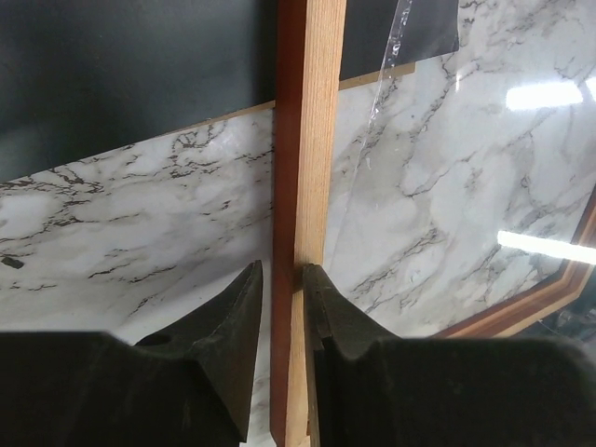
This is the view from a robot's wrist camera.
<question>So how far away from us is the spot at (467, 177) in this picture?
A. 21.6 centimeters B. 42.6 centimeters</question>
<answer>A</answer>
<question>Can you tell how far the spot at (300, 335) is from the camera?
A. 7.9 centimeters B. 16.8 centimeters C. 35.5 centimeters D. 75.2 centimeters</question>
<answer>B</answer>
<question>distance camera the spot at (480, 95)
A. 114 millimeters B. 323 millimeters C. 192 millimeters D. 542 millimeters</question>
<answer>C</answer>
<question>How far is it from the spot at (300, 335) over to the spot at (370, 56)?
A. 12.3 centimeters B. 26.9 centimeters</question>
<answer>A</answer>
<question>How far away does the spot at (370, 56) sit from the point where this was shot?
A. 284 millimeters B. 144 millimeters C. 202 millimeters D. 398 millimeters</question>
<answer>B</answer>
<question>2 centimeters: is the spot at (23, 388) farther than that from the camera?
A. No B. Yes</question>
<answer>B</answer>
